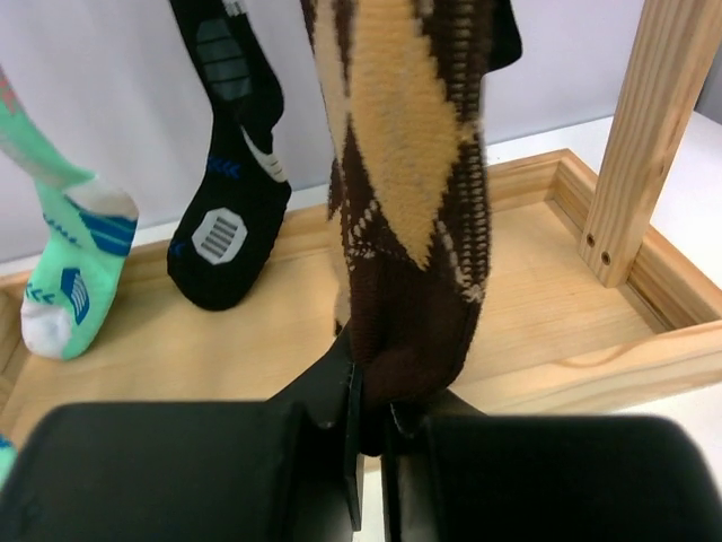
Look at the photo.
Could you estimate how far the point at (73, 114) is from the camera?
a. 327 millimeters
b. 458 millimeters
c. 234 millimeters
b.
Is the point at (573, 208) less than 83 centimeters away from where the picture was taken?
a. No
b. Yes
b.
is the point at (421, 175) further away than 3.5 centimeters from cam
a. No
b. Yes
b.
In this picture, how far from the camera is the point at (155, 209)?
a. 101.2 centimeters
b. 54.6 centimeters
b.
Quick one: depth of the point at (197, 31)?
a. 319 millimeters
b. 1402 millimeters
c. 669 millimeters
a.
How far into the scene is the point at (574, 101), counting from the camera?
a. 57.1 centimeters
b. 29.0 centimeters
a.
